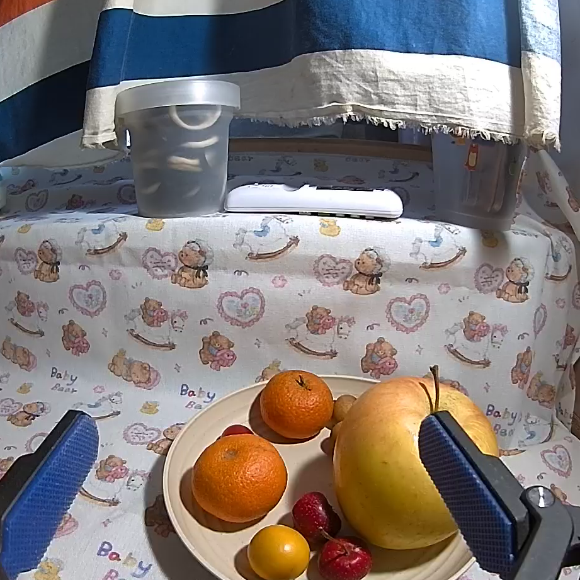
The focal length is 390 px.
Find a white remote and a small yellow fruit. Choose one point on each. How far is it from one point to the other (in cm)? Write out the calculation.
White remote: at (306, 199), depth ≈ 28.9 cm
Small yellow fruit: at (278, 551), depth ≈ 14.7 cm
Gap across the image ≈ 19.3 cm
Depth gap = 28.9 - 14.7 = 14.2 cm
Straight-line distance = √(gap across the image² + depth gap²) = √(19.3² + 14.2²) = 24.0 cm
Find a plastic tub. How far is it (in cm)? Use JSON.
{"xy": [176, 122], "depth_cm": 26.4}
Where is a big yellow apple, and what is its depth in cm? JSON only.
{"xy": [390, 500], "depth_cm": 14.3}
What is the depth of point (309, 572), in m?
0.156
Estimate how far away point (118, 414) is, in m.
0.288
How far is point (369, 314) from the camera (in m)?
0.297
